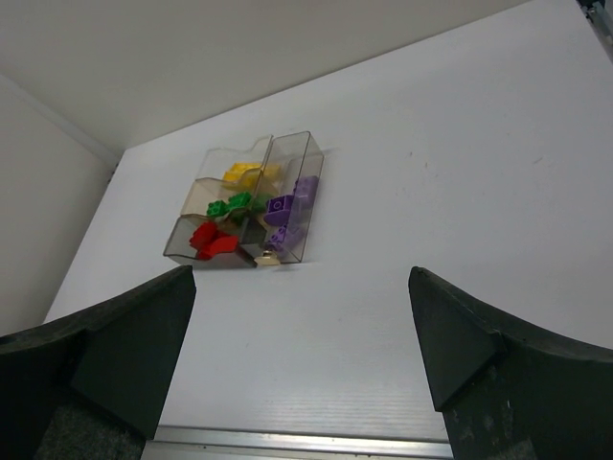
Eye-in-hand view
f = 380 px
what's the gap in depth from the spot at (413, 417) to the spot at (15, 277)
In inches, please.
16.6 inches
distance camera the spot at (415, 343)
In inches, please.
17.4 inches
The spot at (376, 284) and the spot at (48, 214): which one is nearer to the camera?
The spot at (376, 284)
what's the real distance the spot at (415, 343) to the spot at (413, 417)
In inches, please.
3.1 inches
Is the spot at (96, 184) farther from the camera than the spot at (331, 49), or is it the other way around?
The spot at (96, 184)
